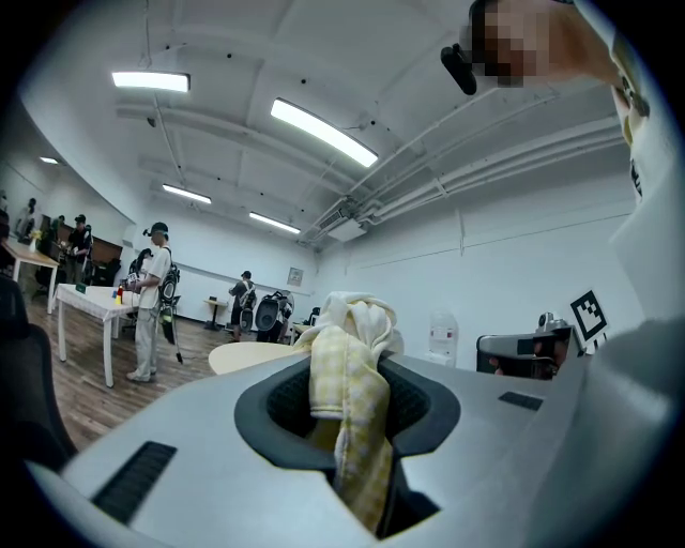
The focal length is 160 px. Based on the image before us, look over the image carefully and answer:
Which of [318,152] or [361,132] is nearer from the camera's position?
[361,132]

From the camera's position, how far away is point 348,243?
4.894 meters

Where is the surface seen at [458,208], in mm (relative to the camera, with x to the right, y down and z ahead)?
(1865, -987, 2174)

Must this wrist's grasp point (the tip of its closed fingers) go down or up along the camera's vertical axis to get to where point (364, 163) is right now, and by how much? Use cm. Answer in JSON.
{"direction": "up", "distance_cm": 140.7}

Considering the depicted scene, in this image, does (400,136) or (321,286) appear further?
(321,286)

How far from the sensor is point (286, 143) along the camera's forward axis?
2325 mm

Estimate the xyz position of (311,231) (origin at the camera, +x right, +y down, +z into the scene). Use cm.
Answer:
(-103.8, -128.9, 535.5)

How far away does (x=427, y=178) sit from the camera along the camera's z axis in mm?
2576

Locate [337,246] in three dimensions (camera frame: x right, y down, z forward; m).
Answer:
(-0.165, -0.780, 5.453)

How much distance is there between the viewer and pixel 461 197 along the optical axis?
7.055ft

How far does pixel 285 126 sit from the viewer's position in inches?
83.22

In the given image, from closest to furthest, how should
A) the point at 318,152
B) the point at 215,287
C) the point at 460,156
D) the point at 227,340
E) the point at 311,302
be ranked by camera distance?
the point at 460,156 → the point at 318,152 → the point at 227,340 → the point at 215,287 → the point at 311,302

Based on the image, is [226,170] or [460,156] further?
[226,170]

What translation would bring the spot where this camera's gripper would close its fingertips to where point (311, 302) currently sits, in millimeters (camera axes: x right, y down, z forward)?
(-1159, 1191, 5841)

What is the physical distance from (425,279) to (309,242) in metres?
4.542

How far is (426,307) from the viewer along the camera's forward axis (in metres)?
2.258

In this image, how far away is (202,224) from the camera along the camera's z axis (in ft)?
13.563

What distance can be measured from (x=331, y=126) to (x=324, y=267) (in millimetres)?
4705

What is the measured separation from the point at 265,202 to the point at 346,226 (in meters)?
2.479

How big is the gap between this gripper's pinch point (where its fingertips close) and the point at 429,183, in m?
2.439

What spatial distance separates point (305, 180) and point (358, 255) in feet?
7.433

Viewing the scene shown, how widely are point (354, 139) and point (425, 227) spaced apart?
1900 mm

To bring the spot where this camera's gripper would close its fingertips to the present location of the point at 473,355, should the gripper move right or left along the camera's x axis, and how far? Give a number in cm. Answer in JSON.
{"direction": "right", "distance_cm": 155.2}

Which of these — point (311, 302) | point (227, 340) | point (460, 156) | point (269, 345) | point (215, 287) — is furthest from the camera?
point (311, 302)

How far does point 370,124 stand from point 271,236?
15.433ft

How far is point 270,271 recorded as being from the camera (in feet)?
17.677

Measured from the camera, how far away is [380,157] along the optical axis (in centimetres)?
261.7
